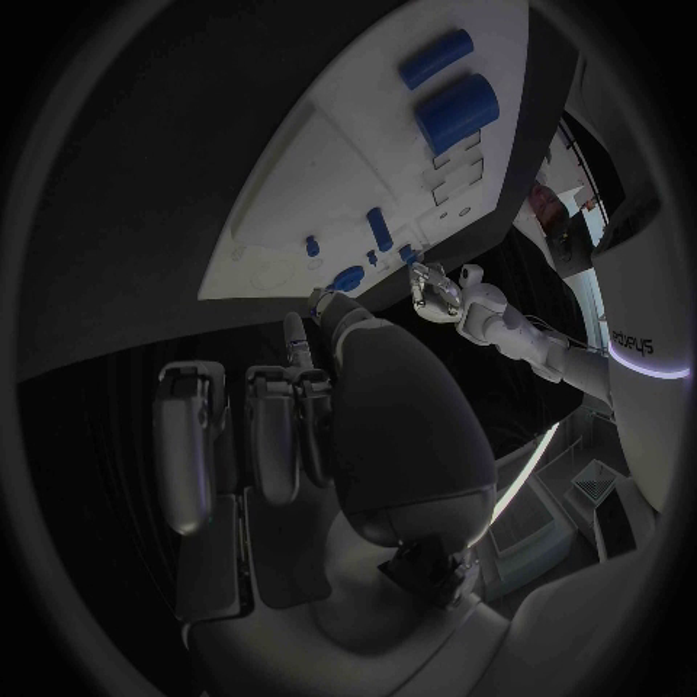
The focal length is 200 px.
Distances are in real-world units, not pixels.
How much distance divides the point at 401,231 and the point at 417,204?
5.3 cm

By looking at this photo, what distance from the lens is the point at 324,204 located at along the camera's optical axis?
151 mm

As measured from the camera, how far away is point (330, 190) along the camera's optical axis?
0.140 meters

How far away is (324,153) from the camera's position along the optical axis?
106 mm

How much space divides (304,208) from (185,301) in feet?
0.578

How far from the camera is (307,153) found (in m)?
0.100

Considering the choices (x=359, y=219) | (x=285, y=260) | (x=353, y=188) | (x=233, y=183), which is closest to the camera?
(x=233, y=183)

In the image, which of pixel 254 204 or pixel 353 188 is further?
pixel 353 188

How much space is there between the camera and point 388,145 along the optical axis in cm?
12.8

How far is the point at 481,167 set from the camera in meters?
0.149

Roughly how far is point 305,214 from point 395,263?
11.27 inches

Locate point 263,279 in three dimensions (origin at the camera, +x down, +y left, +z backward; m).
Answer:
(-0.072, 0.105, -0.239)

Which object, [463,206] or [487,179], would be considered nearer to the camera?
[487,179]

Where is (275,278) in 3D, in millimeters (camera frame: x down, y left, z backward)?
(-76, 93, -249)

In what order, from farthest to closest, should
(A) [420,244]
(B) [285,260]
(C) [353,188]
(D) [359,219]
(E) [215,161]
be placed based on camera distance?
(A) [420,244]
(B) [285,260]
(D) [359,219]
(C) [353,188]
(E) [215,161]

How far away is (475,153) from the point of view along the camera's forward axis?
0.134 metres

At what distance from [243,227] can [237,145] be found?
0.050m

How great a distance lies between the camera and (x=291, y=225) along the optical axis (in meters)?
0.157

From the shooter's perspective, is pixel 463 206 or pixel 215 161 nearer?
pixel 215 161

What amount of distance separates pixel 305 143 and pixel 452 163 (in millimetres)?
152

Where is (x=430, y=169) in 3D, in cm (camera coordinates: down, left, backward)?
(-15.4, -9.4, -16.4)

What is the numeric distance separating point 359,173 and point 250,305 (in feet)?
0.777

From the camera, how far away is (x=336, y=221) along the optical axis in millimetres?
180
